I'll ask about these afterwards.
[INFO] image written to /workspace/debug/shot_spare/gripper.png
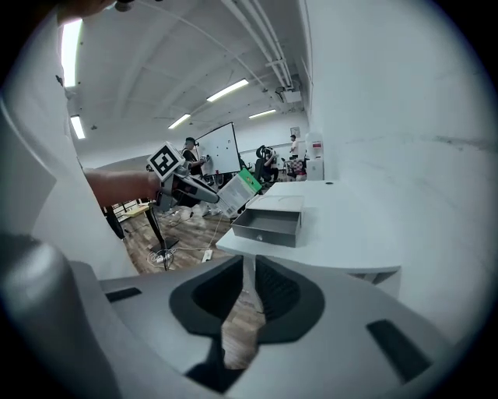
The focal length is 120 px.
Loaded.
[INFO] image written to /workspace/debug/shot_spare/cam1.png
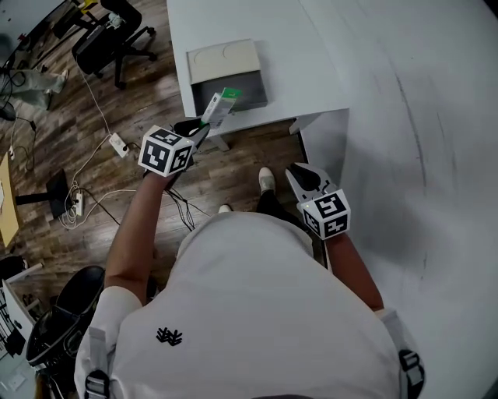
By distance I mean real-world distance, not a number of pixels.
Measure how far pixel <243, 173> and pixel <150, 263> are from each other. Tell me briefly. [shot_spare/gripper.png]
I'd say 1938 mm.
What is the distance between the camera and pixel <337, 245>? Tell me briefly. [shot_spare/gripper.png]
Approximately 299 mm.
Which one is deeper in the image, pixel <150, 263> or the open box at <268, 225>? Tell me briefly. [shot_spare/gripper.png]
Pixel <150, 263>, I'd say.
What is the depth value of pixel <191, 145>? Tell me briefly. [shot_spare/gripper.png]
Close to 1942 mm.
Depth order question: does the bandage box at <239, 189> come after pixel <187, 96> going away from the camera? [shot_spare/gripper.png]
No.
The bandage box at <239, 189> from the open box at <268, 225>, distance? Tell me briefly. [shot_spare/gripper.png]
That's roughly 241 mm.
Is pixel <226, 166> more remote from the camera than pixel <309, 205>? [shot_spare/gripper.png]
Yes.
